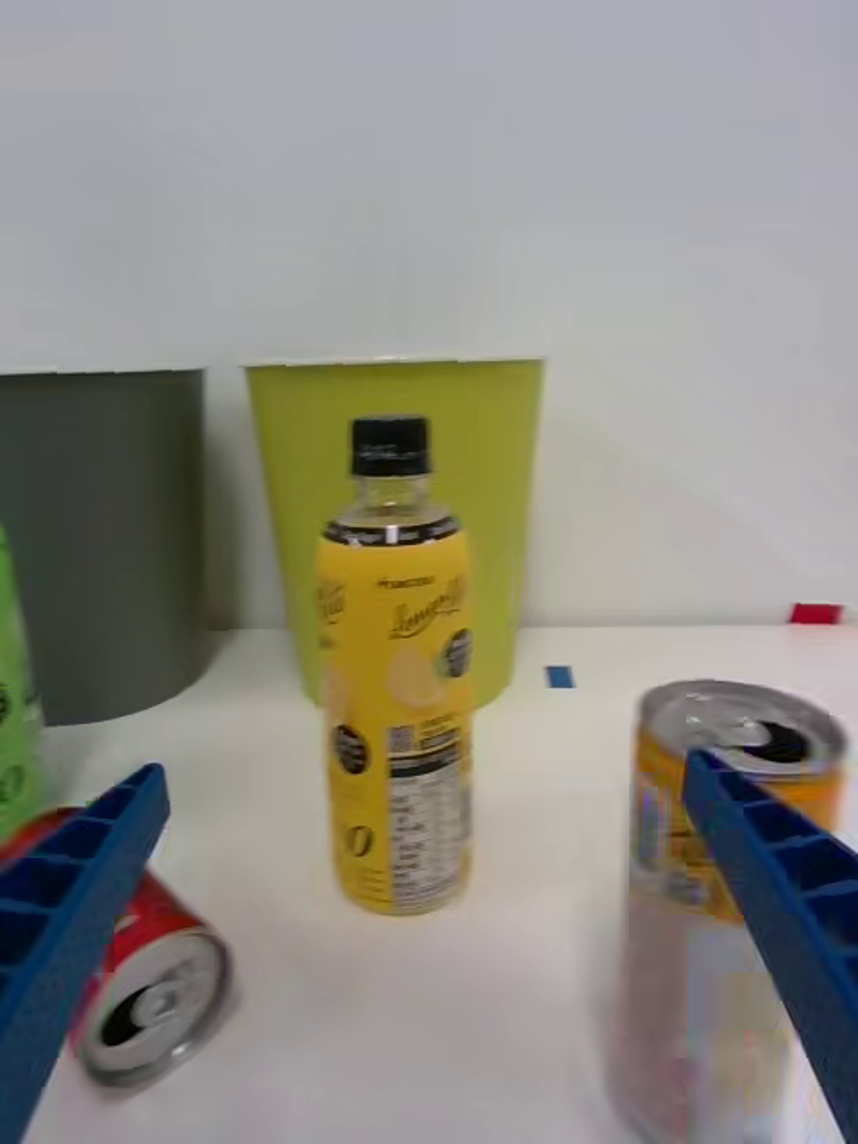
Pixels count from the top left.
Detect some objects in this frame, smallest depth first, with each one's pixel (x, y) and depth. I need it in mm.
orange and white can: [701, 1041], 190 mm
red can: [159, 987], 230 mm
yellow plastic bottle: [394, 569], 255 mm
yellow-green bin: [483, 413], 411 mm
dark gray bin: [100, 474], 422 mm

